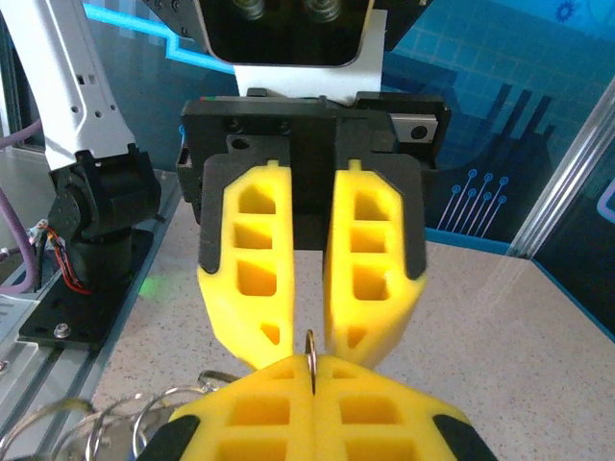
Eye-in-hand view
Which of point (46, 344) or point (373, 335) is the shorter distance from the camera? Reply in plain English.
Point (373, 335), by the look of it.
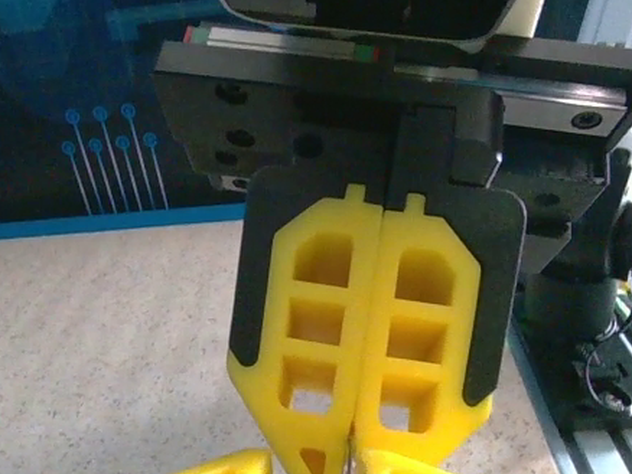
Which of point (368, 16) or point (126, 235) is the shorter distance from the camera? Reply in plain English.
Point (368, 16), by the look of it.
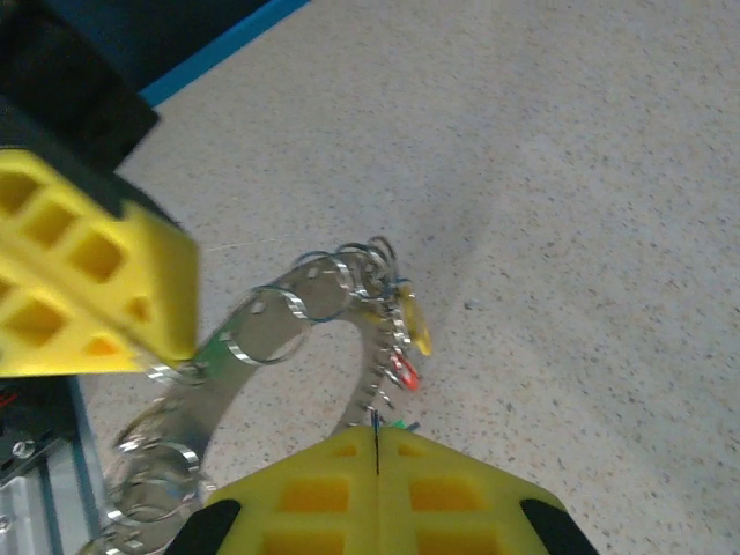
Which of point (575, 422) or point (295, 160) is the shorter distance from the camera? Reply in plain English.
Point (575, 422), by the look of it.
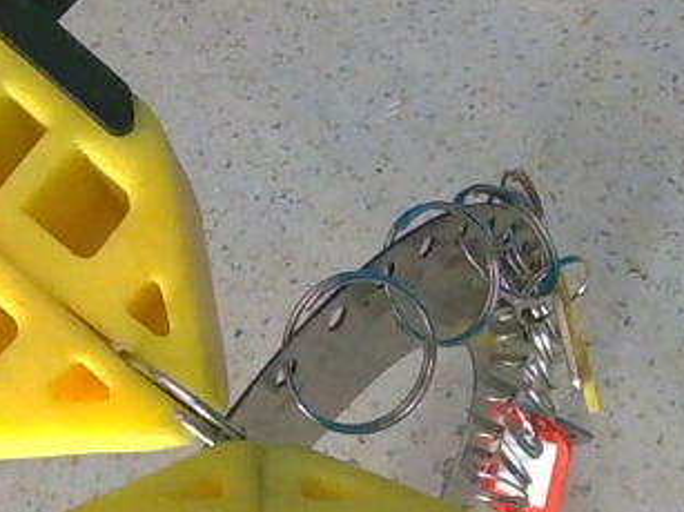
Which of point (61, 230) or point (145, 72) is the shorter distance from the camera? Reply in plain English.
Point (61, 230), by the look of it.
